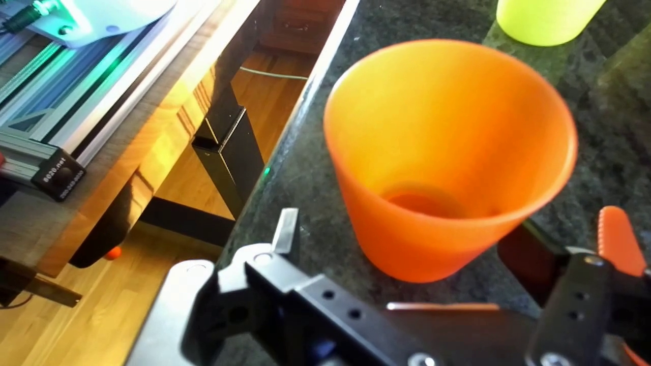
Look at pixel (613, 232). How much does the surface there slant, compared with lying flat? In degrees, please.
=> 5 deg
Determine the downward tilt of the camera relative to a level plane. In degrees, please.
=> 57 deg
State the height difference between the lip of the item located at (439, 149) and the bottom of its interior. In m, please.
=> 0.083 metres
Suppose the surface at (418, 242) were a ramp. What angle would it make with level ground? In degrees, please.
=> 82 deg
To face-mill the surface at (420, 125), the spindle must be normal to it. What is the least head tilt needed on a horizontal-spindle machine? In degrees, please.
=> 10 deg
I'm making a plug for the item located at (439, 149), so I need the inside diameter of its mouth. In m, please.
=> 0.070 metres
